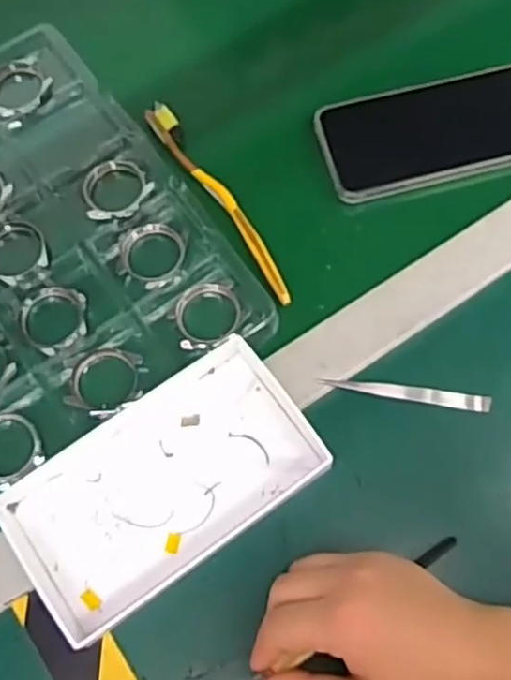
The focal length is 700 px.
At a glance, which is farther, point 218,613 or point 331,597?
point 218,613

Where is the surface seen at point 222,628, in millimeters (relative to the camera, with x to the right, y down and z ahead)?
(-19, 166, 398)

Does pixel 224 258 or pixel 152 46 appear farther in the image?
pixel 152 46

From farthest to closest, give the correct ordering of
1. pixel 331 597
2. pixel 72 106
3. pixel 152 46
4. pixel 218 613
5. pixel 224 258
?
pixel 152 46 > pixel 72 106 > pixel 224 258 > pixel 218 613 > pixel 331 597

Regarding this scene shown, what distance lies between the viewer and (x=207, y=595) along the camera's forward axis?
40.4 centimetres

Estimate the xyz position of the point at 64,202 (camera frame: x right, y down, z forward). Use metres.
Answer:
(-0.138, -0.099, 0.521)

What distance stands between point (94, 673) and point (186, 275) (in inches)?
9.99

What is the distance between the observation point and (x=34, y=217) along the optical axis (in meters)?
0.519

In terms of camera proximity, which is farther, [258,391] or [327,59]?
[327,59]

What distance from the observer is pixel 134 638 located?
0.398 metres

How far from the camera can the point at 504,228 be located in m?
0.483

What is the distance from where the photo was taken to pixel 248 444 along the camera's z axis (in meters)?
0.431

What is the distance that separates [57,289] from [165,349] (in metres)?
0.081

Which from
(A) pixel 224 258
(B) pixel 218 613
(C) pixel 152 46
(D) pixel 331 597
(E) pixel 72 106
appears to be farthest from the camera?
(C) pixel 152 46

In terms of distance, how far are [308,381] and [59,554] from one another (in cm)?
18.2

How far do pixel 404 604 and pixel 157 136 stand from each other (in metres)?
0.365

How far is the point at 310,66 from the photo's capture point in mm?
900

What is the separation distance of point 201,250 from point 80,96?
16.5 centimetres

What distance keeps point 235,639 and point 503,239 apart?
311 mm

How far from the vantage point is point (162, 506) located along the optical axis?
42.1 centimetres

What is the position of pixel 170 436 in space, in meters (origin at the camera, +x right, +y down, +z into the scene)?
(-0.053, 0.060, 0.435)

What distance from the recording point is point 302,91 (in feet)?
2.994

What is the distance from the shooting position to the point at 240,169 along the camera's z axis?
0.936m
